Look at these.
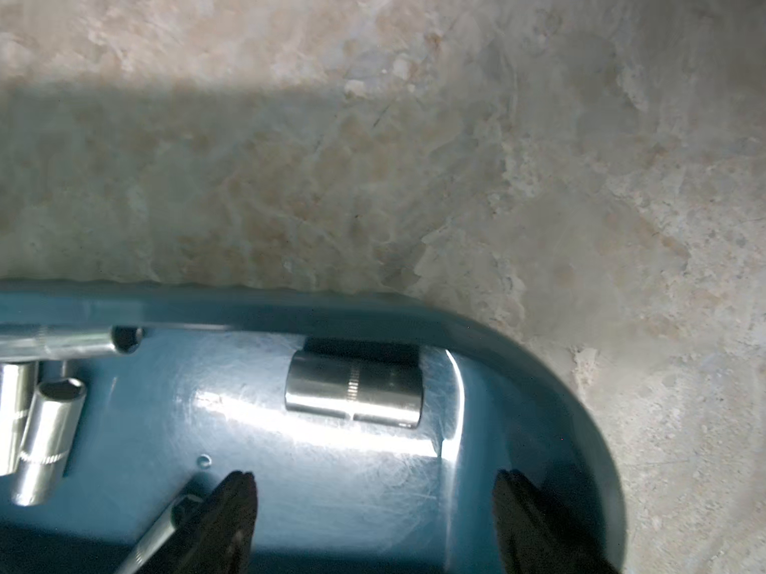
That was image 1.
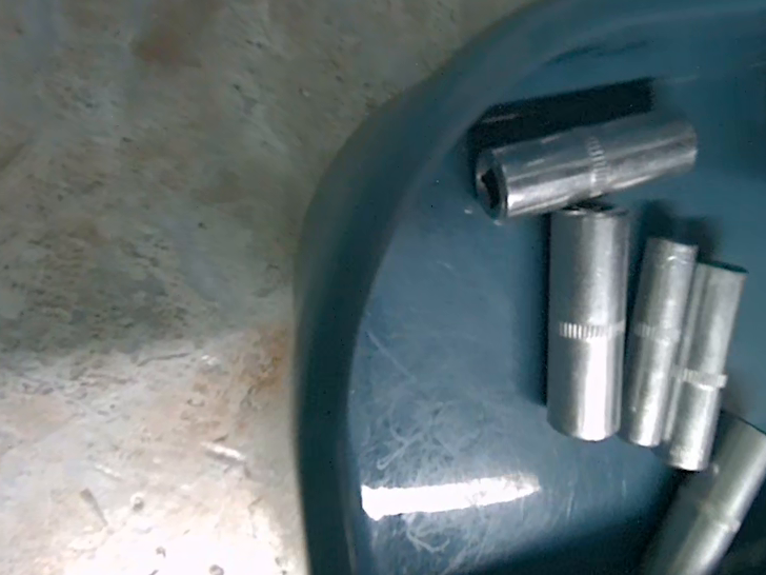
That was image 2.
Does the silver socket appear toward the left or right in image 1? left
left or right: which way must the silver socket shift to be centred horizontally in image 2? left
